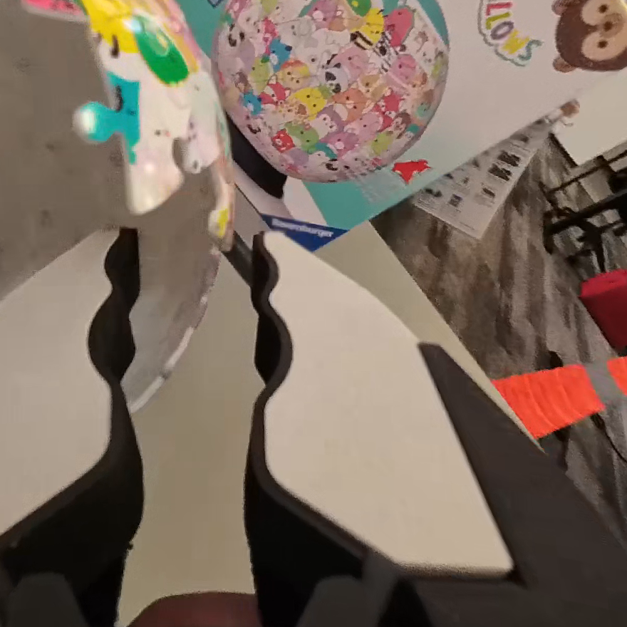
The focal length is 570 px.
What's the z-distance of the surface at column 505, row 181 from the camera in cm?
Roughly 214.6 cm.
Okay, the surface at column 526, row 412 versus the surface at column 422, row 155: which one's closer to the camera?
The surface at column 422, row 155.
The surface at column 487, row 271 — depth in cm?
Around 300.8 cm.
Report the depth value at the surface at column 152, row 502. [cm]
Close to 20.9 cm.
